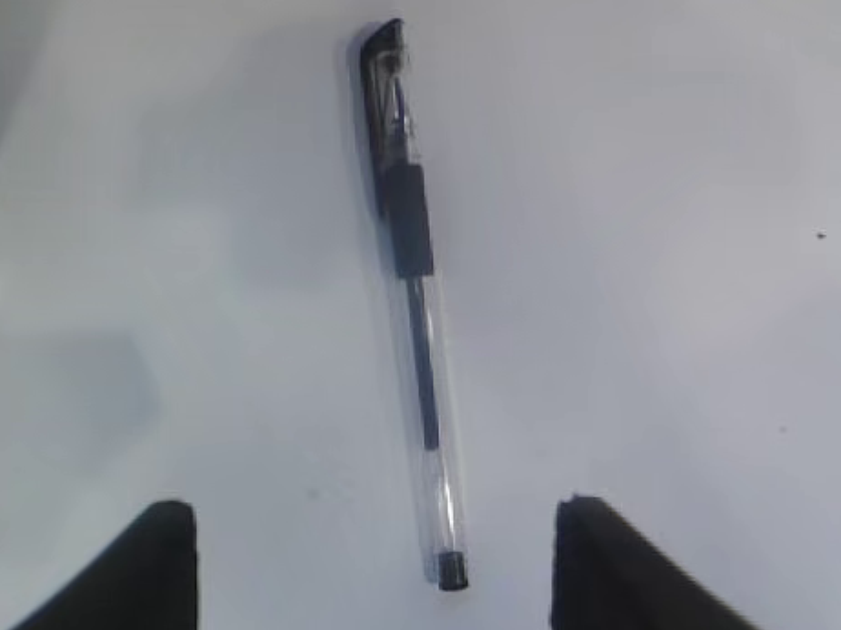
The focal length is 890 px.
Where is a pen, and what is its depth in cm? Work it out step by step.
Position in the image: (399, 173)
Endpoints: (378, 30), (455, 591)
Apparent size = sqrt((455 - 378)^2 + (591 - 30)^2) = 566 px
True size ≈ 14.8 cm
Distance from the camera = focal length * true size / apparent size = 890 * 14.8 / 566 = 23.3 cm
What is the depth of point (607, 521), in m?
0.109
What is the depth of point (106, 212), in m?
0.224
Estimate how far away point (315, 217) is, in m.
0.235
